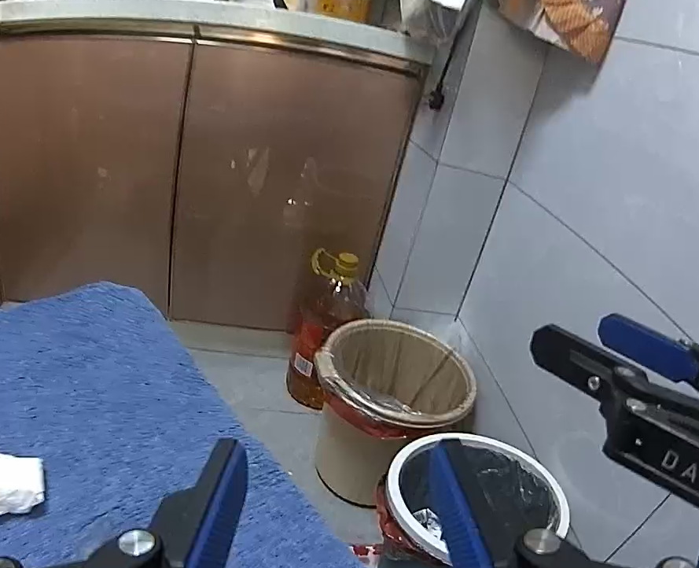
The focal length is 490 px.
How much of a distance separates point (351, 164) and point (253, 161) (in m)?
0.20

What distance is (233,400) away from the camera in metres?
1.04

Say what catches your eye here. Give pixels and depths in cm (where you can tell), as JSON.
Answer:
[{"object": "bench", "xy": [110, 344], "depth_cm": 42.1}, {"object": "liner", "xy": [398, 398]}, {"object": "white-rimmed round bin", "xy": [519, 488], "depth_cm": 62.7}]

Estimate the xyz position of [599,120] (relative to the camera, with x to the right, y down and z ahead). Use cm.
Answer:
(36.1, -24.2, 60.7)

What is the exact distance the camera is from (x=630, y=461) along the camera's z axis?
125 millimetres

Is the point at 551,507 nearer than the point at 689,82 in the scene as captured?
No

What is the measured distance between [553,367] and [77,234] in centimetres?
104.5

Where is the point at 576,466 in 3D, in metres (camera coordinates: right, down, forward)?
(0.314, 0.243, 0.576)

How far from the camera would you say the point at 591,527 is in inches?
20.31

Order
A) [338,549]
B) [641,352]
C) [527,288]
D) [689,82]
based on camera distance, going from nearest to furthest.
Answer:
[641,352] → [338,549] → [689,82] → [527,288]

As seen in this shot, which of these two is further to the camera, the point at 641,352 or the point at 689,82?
the point at 689,82

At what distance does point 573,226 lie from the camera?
65.6cm

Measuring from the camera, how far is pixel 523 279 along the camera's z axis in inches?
30.57

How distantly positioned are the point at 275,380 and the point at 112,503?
0.86 metres

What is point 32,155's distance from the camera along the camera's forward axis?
0.85 metres

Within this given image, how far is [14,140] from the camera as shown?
0.82 meters

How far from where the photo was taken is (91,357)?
399mm

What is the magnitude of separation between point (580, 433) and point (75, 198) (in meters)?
1.04
